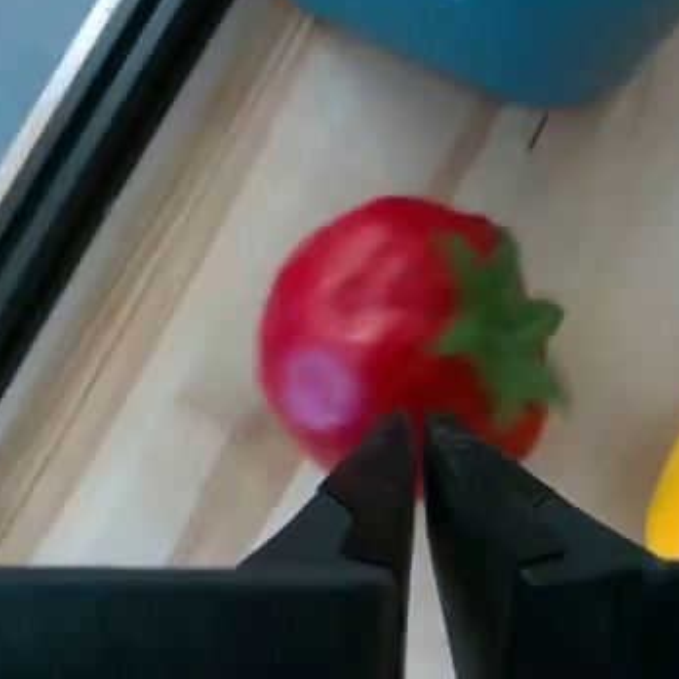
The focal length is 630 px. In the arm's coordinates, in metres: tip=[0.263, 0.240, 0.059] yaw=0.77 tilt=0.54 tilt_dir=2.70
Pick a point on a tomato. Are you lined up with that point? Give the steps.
Tomato: at (406, 328)
Where the gripper would land: (453, 439)
Offset right in the image ≈ -0.003 m
Offset up in the image ≈ 0.021 m
Image right, in the arm's axes = (cos(yaw), sin(yaw)) = (cos(0.77), sin(0.77)) = (0.718, 0.696)
Image up, in the arm's axes = (-sin(yaw), cos(yaw)) = (-0.696, 0.718)
Move = offset right × image right + offset up × image up = -0.003 × (0.718, 0.696) + 0.021 × (-0.696, 0.718) = (-0.017, 0.013) m
New position = tip + move = (0.263, 0.240) + (-0.017, 0.013) = (0.246, 0.253) m
Length of the move = √((-0.017)² + 0.013²) = 0.021 m
Lined up (within 0.02 m)? 0.021 ≥ 0.02, so no
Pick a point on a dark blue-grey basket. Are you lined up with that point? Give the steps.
Dark blue-grey basket: at (545, 38)
Where the gripper would land: (453, 439)
Offset right in the image ≈ 0.026 m
Offset up in the image ≈ 0.085 m
Image right, in the arm's axes = (cos(yaw), sin(yaw)) = (cos(0.77), sin(0.77)) = (0.718, 0.696)
Image up, in the arm's axes = (-sin(yaw), cos(yaw)) = (-0.696, 0.718)
Move = offset right × image right + offset up × image up = 0.026 × (0.718, 0.696) + 0.085 × (-0.696, 0.718) = (-0.040, 0.079) m
New position = tip + move = (0.263, 0.240) + (-0.040, 0.079) = (0.223, 0.319) m
Length of the move = √((-0.040)² + 0.079²) = 0.089 m
Lined up (within 0.02 m)? 0.089 ≥ 0.02, so no
